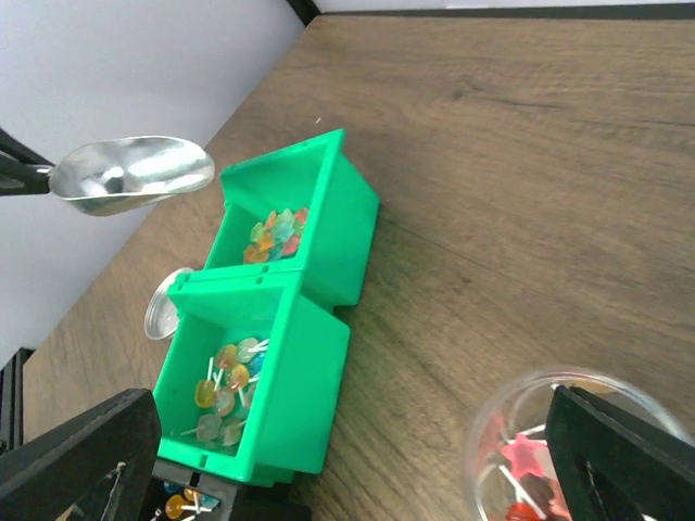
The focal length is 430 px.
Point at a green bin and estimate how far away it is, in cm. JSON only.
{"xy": [286, 436], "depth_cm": 24.9}
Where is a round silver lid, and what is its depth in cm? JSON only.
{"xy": [160, 315], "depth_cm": 48.4}
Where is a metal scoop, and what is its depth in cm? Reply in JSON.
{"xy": [106, 178], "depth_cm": 31.1}
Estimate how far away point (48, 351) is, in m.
0.616
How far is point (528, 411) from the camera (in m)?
0.228
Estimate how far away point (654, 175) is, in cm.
25.2
